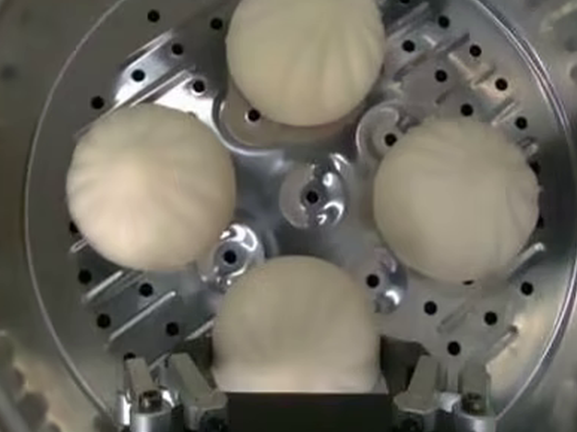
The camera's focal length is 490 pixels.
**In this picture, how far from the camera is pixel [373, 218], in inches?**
approx. 9.8 inches

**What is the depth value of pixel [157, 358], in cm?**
approx. 23.2 centimetres

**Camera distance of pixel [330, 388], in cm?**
approx. 21.1 centimetres

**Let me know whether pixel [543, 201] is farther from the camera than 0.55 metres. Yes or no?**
no

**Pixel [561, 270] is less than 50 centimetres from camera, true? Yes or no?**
yes

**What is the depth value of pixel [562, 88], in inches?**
approx. 9.4 inches

